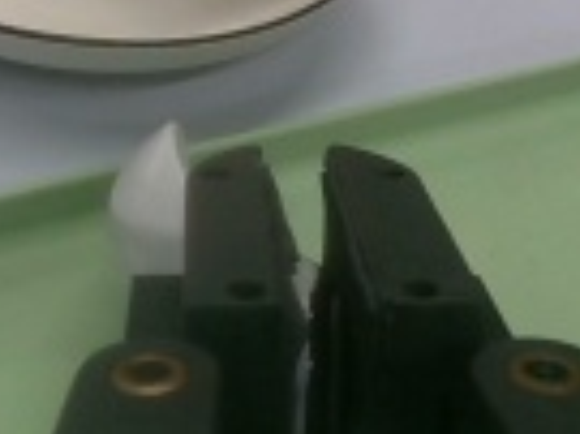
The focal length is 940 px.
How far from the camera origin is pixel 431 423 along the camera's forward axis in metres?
0.08

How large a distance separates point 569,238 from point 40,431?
0.14 m

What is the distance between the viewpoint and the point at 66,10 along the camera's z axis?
0.26m

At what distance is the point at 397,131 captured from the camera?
0.25m

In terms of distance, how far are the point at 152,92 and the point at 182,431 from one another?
0.19m

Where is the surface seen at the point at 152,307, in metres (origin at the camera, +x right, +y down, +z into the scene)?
(-0.013, 0.009, 0.089)

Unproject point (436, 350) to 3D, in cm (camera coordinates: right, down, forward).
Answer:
(1.2, 1.1, 8.1)

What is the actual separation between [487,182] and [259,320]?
181 mm

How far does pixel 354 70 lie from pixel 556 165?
63 millimetres

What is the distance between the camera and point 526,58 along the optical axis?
301mm

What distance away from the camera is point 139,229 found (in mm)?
173

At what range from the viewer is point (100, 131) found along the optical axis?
236 millimetres

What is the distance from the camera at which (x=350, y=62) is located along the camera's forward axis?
278mm

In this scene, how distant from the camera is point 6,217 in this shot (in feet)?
0.65

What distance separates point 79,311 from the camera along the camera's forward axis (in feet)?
0.64

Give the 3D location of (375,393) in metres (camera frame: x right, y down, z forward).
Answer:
(0.007, 0.015, 0.082)
